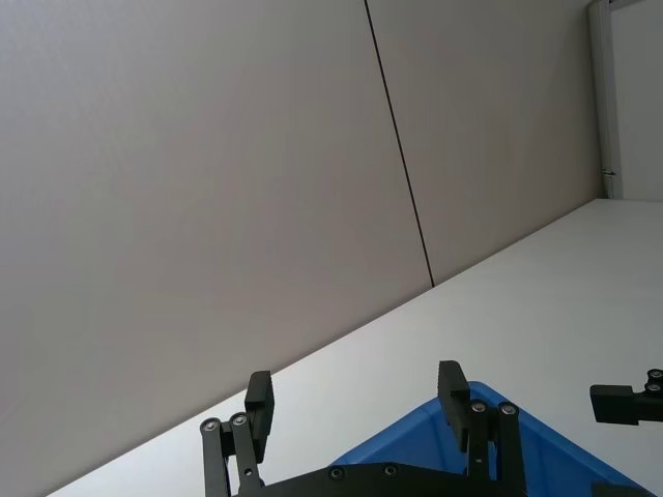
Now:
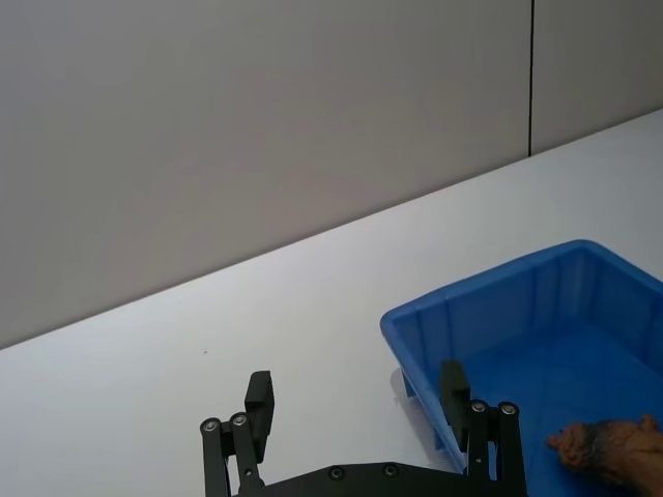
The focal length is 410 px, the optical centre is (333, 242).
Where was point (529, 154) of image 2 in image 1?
[433, 284]
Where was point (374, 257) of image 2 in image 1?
[295, 414]
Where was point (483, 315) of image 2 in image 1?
hidden
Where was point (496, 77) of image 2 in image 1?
[388, 225]
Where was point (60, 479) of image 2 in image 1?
out of view
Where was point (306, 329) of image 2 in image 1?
out of view
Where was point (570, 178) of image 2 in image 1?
[469, 305]
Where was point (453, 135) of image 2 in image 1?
[359, 279]
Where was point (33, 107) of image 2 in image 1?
out of view
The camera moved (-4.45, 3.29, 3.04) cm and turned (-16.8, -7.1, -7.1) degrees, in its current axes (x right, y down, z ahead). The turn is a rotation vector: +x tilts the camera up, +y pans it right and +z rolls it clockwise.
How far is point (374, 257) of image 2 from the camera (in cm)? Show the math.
Match in image 1: (295, 414)
Lens distortion: small
Corrected for the turn = (295, 414) rotated by (16.8, 7.1, 7.1) degrees = (335, 282)
Disparity in x = 335 - 374 = -39 px
Pixels from centre = 335 - 333 = 2 px
Depth = (focal length * move right - pixels from centre * move ahead) / disparity = (410 * (-4.45) - 2 * 3.04) / (-39) = (-1824.5 - 6.08) / (-39) = -1830.58 / (-39) = 46.9 cm
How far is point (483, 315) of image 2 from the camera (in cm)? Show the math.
Match in image 1: hidden, so can't triangulate
Depth by eye: about 29.4 cm
